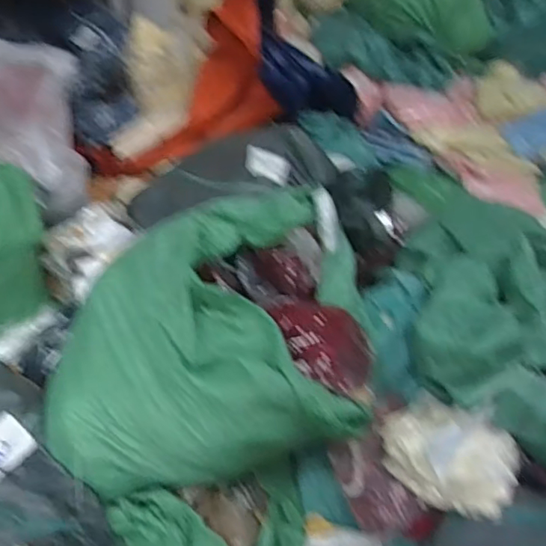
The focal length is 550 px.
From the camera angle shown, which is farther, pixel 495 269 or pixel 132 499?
pixel 495 269

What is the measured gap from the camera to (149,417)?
1.159 meters

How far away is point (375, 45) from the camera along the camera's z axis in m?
2.516

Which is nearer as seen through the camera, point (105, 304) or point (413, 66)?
point (105, 304)

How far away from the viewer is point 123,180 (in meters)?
2.086

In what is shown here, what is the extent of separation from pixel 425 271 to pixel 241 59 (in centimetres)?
115.2

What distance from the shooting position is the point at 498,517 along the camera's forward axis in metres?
1.157

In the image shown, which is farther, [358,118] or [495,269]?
[358,118]

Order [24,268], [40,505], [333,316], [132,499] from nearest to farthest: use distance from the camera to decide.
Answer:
[40,505]
[132,499]
[333,316]
[24,268]

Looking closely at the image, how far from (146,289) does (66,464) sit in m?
0.410

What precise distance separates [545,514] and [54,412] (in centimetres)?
113.3

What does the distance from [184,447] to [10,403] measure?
44.3 centimetres

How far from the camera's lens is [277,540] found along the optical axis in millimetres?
1252

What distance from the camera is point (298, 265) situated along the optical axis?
4.494 feet

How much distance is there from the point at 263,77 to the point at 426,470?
1535 millimetres

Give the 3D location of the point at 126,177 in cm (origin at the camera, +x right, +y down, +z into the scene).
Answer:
(-56.1, -36.6, 210.5)

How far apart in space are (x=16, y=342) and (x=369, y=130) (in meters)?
1.602

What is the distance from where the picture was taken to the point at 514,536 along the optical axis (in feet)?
3.740

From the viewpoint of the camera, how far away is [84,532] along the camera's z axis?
1.102 meters

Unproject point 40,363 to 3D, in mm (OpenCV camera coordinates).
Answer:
(-701, 271, 1649)

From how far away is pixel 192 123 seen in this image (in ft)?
7.252

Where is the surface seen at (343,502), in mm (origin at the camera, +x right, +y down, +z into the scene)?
(167, 543, 1294)

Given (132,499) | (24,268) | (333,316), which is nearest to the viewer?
(132,499)
